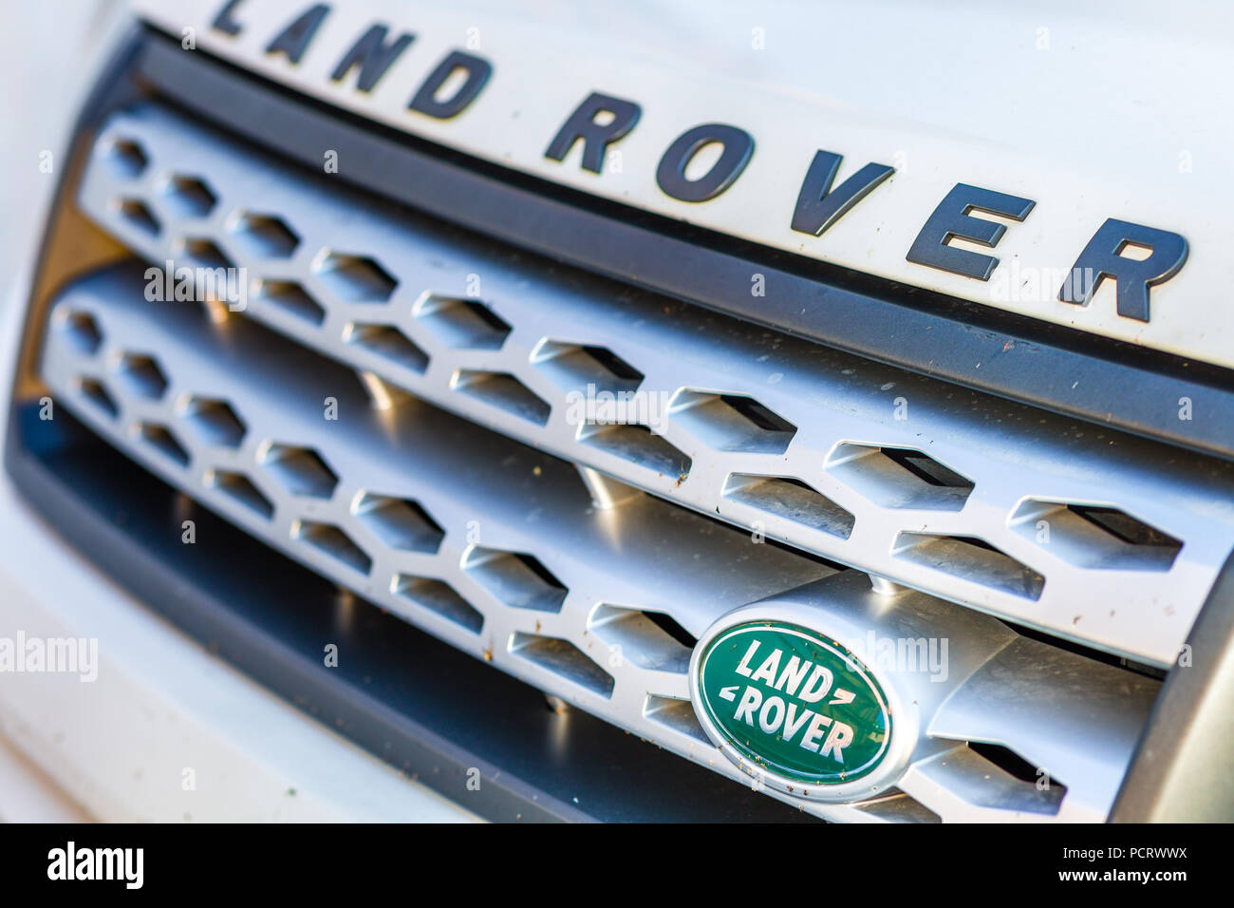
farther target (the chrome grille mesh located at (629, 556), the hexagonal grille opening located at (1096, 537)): the chrome grille mesh
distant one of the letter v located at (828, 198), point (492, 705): point (492, 705)
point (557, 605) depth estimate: 28 inches
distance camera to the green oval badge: 25 inches
